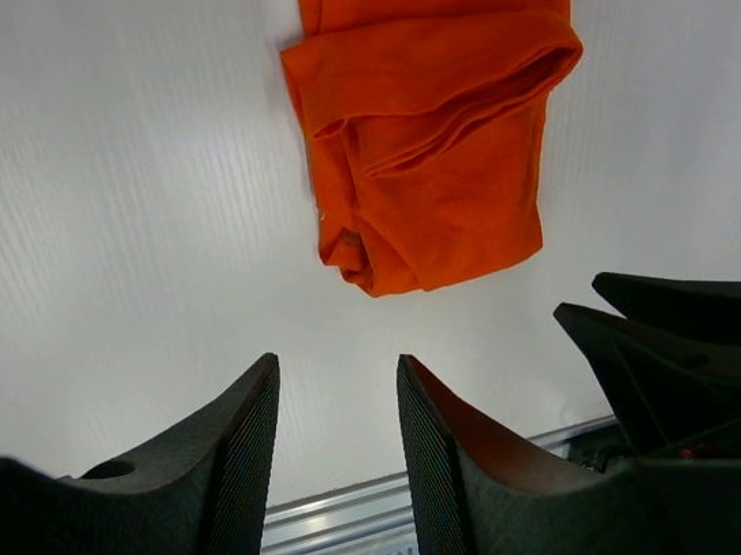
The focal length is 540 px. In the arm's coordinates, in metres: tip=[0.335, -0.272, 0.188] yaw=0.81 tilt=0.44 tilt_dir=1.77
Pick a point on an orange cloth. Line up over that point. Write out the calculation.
Orange cloth: pixel (424, 69)
Where the gripper would land: (256, 177)
Offset right in the picture ≈ 0.079 m
Offset up in the picture ≈ 0.058 m
Picture right, in the arm's axes = (cos(yaw), sin(yaw)) = (cos(0.81), sin(0.81)) = (0.689, 0.724)
Picture up, in the arm's axes = (-sin(yaw), cos(yaw)) = (-0.724, 0.689)
Move = offset right * picture right + offset up * picture up = 0.079 * (0.689, 0.724) + 0.058 * (-0.724, 0.689) = (0.012, 0.097) m
Target = tip + move = (0.335, -0.272) + (0.012, 0.097) = (0.347, -0.175) m
Distance to move = sqrt(0.012^2 + 0.097^2) = 0.098 m
Already lined up (within 0.02 m)? 0.098 >= 0.02, so no
